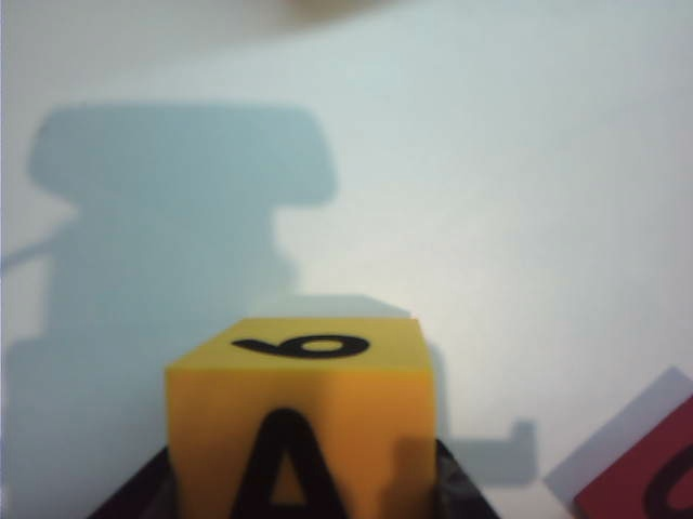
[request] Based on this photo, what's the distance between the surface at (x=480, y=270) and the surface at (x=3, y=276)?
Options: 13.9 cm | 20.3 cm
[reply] 13.9 cm
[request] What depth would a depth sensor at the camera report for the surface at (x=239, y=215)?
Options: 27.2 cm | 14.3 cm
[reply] 14.3 cm
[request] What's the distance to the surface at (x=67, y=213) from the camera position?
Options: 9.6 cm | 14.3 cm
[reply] 14.3 cm
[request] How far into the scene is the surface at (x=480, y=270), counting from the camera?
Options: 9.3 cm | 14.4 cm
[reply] 14.4 cm
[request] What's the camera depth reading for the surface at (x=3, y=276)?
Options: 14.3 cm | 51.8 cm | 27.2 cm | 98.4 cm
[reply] 14.3 cm
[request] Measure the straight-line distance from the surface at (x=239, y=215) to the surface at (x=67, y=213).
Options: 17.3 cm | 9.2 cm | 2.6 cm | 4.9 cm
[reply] 4.9 cm
